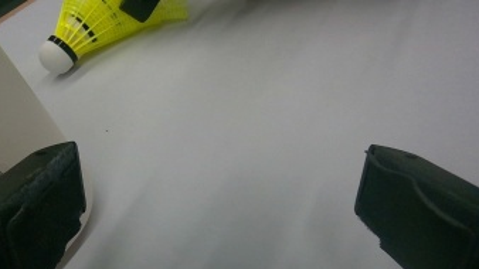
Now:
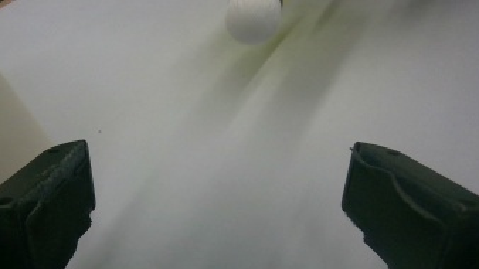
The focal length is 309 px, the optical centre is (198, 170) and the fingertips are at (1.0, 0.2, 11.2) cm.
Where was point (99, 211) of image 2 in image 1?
[105, 209]
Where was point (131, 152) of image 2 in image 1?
[137, 149]
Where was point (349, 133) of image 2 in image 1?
[357, 134]
